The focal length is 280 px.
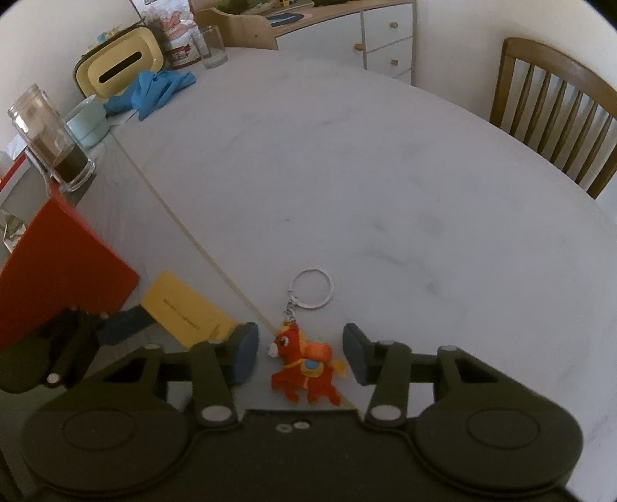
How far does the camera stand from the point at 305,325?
0.577 ft

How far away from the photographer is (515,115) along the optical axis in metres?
0.580

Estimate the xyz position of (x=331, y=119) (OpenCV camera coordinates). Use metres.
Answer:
(0.029, -0.149, 0.271)

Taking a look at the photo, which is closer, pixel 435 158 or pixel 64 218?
pixel 64 218

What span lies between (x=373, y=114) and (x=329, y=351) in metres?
0.240

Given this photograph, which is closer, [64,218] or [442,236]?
[64,218]

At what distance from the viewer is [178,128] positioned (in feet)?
1.069

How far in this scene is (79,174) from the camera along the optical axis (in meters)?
0.309

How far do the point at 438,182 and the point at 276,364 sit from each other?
18.5cm

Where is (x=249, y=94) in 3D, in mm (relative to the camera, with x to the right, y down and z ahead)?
(-71, -226, 333)

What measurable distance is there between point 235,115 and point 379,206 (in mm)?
219

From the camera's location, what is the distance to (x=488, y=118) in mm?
723

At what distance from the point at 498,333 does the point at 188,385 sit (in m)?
0.201

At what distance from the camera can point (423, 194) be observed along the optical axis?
0.682ft

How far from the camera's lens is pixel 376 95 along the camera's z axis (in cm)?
28.4

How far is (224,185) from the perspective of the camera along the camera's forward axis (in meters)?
0.249

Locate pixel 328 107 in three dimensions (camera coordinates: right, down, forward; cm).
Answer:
(2.9, -17.3, 28.4)

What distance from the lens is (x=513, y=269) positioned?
0.543 feet

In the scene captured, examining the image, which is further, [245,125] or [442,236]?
[245,125]

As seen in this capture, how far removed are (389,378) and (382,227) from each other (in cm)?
14.5

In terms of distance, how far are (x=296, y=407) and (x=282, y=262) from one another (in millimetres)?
97

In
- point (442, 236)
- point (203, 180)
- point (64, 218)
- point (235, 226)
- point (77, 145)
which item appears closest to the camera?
point (64, 218)

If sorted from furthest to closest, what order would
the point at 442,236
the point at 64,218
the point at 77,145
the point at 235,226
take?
the point at 77,145, the point at 235,226, the point at 442,236, the point at 64,218
